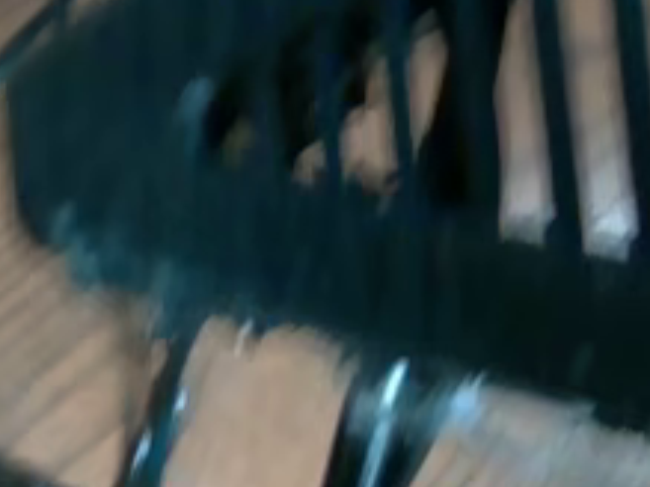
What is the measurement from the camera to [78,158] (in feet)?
0.228

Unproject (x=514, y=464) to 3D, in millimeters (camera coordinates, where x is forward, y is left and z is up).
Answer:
(339, -66, -78)

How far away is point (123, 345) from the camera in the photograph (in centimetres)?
25.1

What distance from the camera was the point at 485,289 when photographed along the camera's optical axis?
0.196 ft

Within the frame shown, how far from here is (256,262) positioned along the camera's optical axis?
6.5 cm

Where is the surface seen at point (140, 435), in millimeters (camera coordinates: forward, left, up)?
(249, 49, -51)

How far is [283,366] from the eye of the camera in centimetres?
28.4

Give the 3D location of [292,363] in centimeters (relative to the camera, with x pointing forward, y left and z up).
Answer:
(28.6, 1.0, -3.6)

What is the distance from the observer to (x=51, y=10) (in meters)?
0.263

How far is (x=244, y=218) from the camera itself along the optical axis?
2.59 inches

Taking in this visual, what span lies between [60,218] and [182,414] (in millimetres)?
196

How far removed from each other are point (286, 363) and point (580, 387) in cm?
23.1

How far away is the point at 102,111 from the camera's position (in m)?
0.069

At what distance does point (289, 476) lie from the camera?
27.7cm

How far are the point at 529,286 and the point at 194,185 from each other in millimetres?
24
